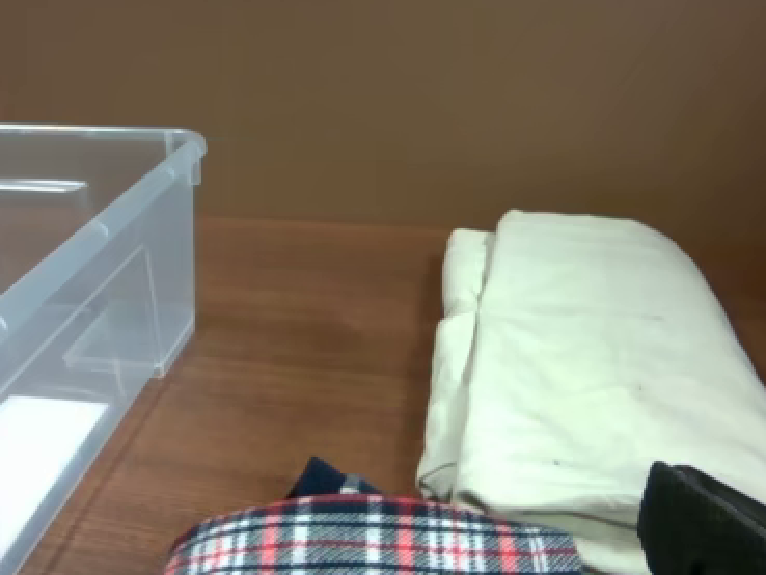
what sideways move puts the gripper in line with the white cloth seen at <596, 382>? Right 13.5cm
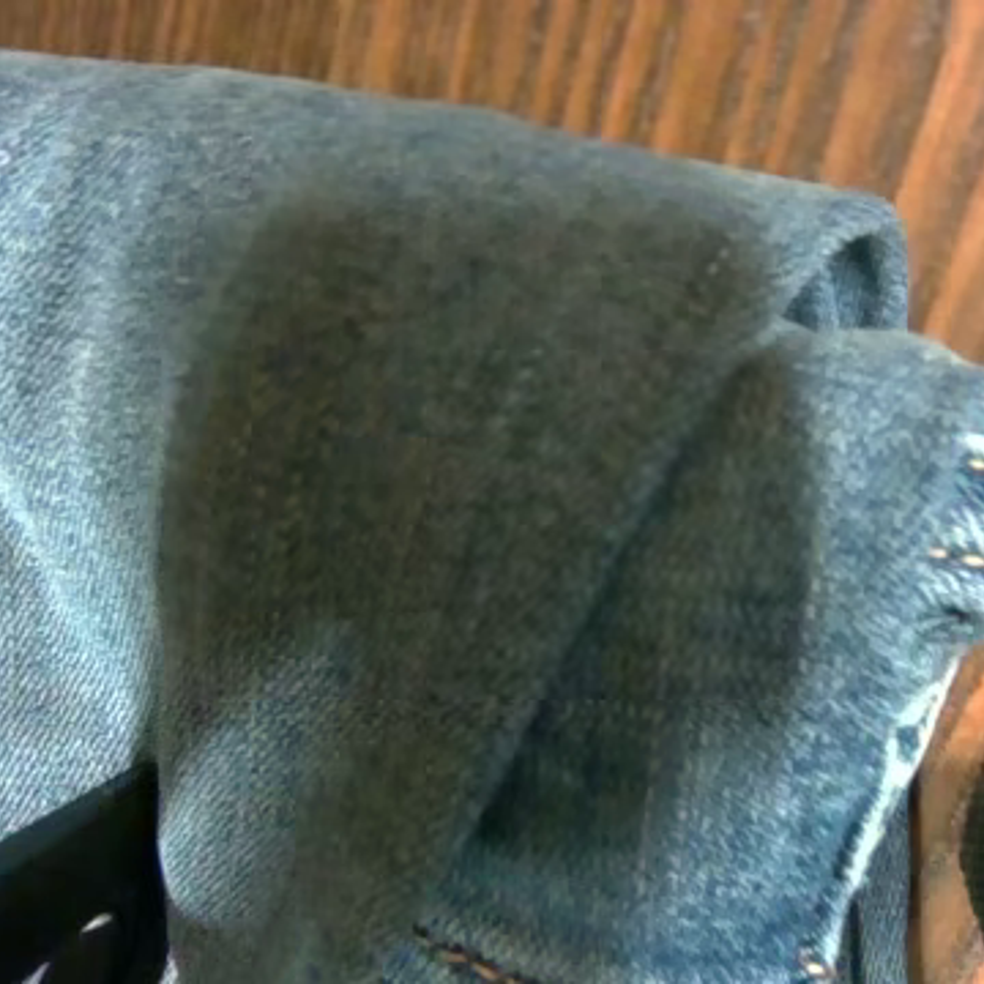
what sideways move puts the gripper in line with the blue cloth seen at <367, 452>? Left 1.6cm
